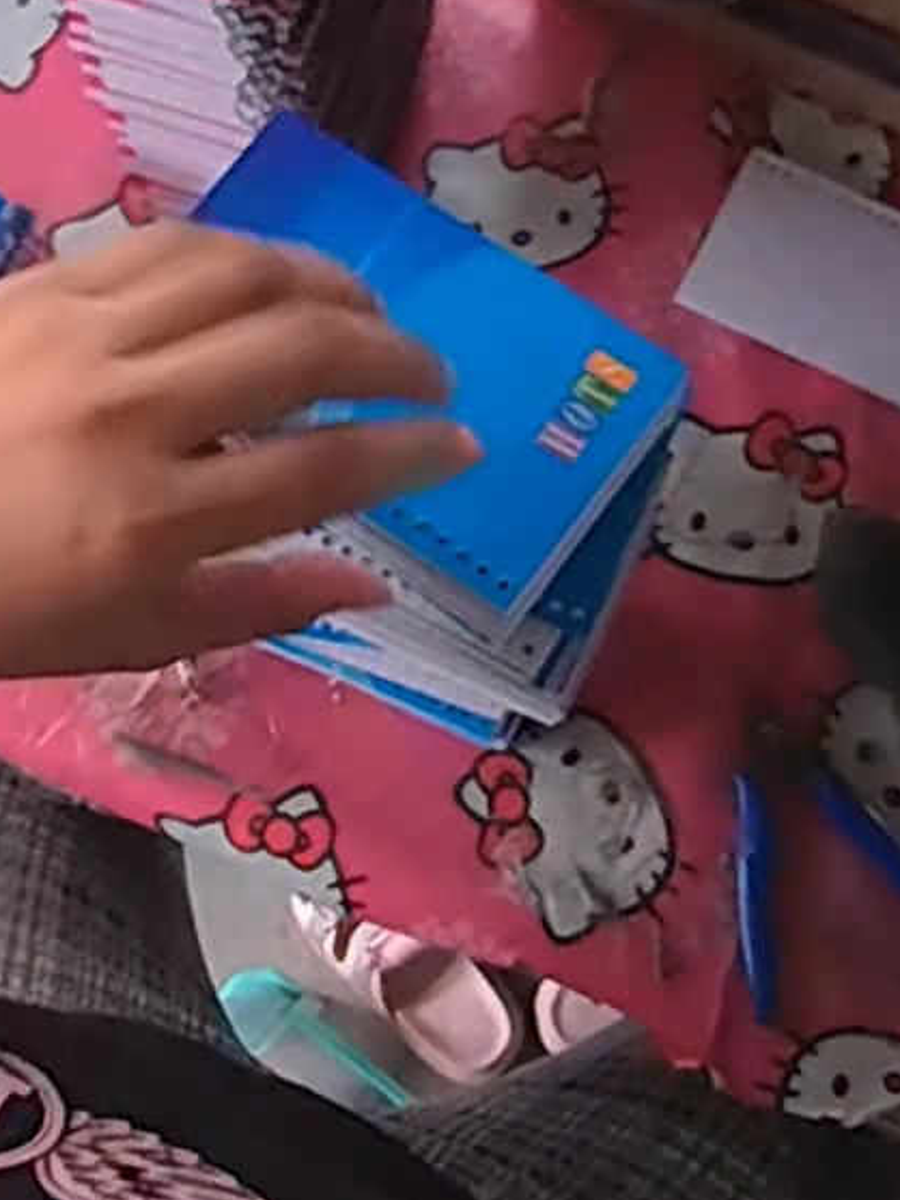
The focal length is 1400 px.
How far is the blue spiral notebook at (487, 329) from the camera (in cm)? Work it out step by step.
Edge pixels: (195, 207), (599, 519)
Physical size across the view: about 13.1 cm
Size in the image = sqrt((599 - 195)^2 + (519 - 207)^2) = 510 px
Distance from the camera = focal length * physical size / size in the image = 1400 * 13.1 / 510 = 36.0 cm
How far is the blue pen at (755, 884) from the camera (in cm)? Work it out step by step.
Edge pixels: (755, 778), (754, 1014)
Physical size across the view: about 9.1 cm
Size in the image = sqrt((755 - 754)^2 + (1014 - 778)^2) = 236 px
Distance from the camera = focal length * physical size / size in the image = 1400 * 9.1 / 236 = 54.0 cm
